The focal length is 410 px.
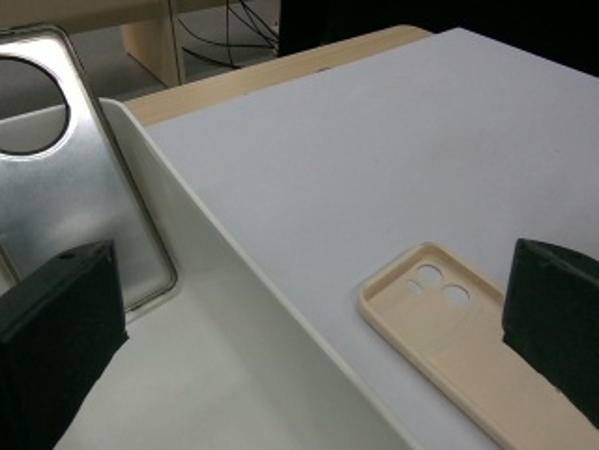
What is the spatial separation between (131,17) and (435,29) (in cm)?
108.9

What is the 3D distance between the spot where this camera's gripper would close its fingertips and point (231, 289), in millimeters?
83

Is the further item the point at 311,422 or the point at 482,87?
the point at 482,87

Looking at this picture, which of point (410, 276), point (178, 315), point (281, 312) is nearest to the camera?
point (281, 312)

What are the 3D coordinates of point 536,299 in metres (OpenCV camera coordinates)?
(0.048, 0.015, 0.085)

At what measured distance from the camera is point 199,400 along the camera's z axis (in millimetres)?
207

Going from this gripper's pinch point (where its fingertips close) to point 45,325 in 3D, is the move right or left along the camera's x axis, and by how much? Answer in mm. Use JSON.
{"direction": "left", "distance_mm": 46}

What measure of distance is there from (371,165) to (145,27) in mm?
1745

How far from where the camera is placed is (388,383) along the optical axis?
0.223 metres

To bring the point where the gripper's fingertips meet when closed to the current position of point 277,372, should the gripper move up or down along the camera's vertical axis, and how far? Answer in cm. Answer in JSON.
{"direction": "down", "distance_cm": 5.8}

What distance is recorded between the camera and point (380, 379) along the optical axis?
224mm

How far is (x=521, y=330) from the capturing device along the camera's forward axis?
8.9cm

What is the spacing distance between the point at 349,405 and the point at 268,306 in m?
0.046

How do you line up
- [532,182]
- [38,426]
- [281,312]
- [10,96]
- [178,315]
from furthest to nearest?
[10,96] → [532,182] → [178,315] → [281,312] → [38,426]

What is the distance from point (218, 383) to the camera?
21.4cm

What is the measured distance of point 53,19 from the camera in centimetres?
134.1

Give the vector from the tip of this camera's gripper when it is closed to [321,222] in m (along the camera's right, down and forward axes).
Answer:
(0.012, -0.010, 0.196)

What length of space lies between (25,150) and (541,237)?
1.166 feet

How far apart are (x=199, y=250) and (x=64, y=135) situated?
0.347ft

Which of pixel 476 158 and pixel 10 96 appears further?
pixel 10 96

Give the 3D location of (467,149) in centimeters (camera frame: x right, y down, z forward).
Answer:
(16.0, -7.3, 39.8)

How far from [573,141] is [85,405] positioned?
1.566 ft

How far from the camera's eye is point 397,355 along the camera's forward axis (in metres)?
0.236

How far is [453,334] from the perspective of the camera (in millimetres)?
249

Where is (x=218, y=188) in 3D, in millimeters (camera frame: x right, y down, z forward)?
(-67, -30, 328)

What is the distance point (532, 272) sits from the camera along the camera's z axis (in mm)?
85

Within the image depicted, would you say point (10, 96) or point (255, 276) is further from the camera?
point (10, 96)
